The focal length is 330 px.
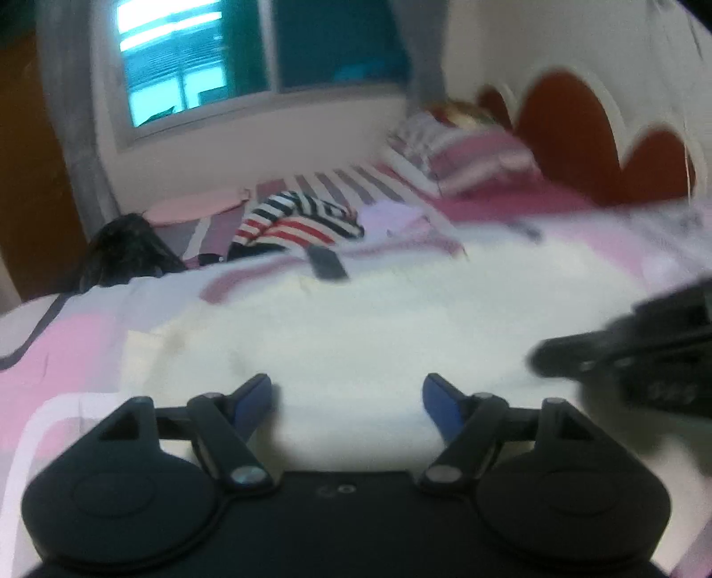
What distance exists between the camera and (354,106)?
1.560 metres

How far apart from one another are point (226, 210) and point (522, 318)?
135.2cm

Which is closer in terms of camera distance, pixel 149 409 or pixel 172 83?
pixel 149 409

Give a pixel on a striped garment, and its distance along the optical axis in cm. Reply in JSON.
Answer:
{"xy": [298, 219], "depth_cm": 72.2}

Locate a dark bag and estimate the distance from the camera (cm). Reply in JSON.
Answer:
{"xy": [124, 253], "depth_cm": 59.7}

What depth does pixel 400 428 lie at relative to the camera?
150 millimetres

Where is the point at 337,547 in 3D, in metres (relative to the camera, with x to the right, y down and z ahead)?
(-0.002, 0.039, 0.043)

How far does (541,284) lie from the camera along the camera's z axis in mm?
237

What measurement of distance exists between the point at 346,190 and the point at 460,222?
55.8 centimetres

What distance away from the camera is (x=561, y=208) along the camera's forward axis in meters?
1.043

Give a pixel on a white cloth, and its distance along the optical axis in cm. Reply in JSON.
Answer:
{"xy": [356, 320], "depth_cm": 22.1}

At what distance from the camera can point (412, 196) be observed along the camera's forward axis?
1.229m

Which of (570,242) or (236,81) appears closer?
(570,242)

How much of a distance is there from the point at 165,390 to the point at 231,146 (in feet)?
5.466

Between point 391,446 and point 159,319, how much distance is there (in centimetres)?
20.8

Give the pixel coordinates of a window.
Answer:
[177, 66]

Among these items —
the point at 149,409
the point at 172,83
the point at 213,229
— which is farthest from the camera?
the point at 172,83

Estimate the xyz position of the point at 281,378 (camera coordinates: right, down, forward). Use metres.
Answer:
(-0.038, 0.043, 0.183)

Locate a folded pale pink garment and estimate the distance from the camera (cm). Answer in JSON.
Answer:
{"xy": [392, 218], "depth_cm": 95.9}

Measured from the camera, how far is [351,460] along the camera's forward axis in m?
0.138

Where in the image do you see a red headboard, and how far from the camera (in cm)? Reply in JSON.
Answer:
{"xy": [569, 129], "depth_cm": 105.0}

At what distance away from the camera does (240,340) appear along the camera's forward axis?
21.3 centimetres

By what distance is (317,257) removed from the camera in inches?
11.93
